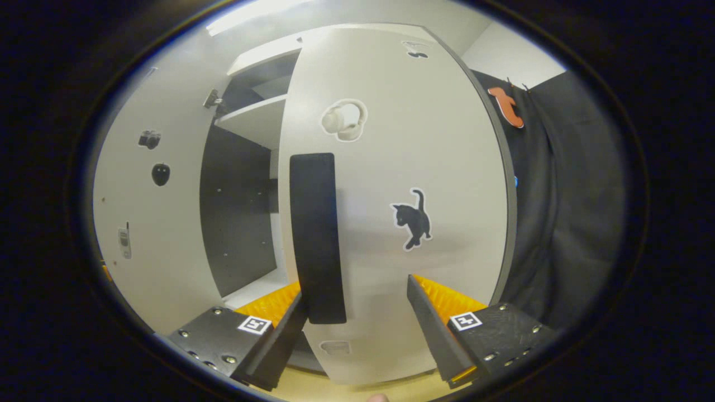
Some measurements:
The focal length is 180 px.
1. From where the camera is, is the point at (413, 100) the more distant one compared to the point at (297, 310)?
Yes
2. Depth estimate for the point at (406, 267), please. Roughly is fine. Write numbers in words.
One hundred fifty millimetres
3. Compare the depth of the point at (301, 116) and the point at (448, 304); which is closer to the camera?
The point at (448, 304)
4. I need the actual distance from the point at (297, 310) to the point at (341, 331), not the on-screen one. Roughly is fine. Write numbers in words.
Ninety-one millimetres
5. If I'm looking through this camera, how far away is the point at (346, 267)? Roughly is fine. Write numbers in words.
One hundred forty-eight millimetres
